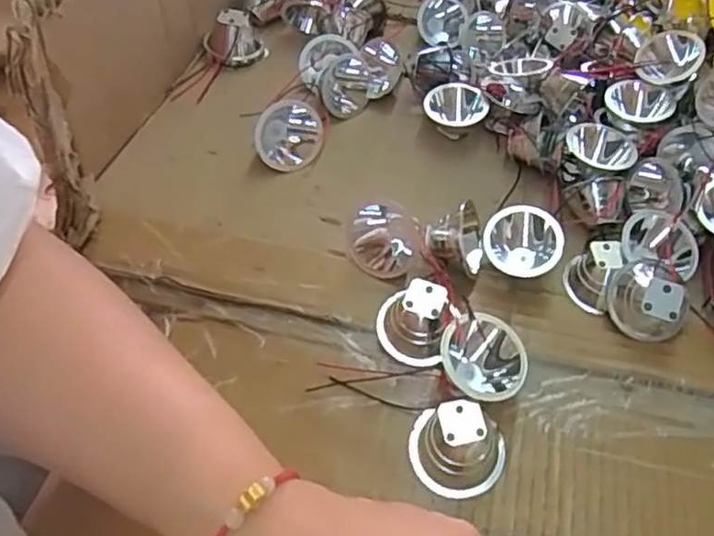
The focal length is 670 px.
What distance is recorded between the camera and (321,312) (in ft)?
1.205

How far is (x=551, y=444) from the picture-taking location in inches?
13.08

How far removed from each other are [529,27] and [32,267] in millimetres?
380

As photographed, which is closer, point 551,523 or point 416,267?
point 551,523

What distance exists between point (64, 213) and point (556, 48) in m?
0.331

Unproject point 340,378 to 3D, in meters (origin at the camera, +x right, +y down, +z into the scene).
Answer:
(-0.006, 0.052, 0.352)

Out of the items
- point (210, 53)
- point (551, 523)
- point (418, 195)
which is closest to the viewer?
point (551, 523)

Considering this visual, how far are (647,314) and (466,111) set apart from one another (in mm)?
174

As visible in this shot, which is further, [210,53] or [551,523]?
[210,53]

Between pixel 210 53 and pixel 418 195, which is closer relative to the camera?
pixel 418 195

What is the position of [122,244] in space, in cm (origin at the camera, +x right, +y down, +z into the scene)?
(-12.1, -1.6, 38.0)

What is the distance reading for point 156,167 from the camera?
41.3cm

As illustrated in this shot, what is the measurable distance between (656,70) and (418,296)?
0.213 metres

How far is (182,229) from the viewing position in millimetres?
388

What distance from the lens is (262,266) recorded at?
379 millimetres

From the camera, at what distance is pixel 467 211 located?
1.220ft

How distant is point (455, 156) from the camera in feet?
1.456

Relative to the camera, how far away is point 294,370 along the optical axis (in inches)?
14.12

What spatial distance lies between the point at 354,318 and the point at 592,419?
0.425ft

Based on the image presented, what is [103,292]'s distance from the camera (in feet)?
0.969

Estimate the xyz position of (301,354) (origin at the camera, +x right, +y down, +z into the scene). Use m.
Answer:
(-0.026, 0.041, 0.363)

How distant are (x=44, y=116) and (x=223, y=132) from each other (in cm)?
12.6

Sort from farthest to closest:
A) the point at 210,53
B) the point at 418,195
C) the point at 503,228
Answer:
the point at 210,53
the point at 418,195
the point at 503,228
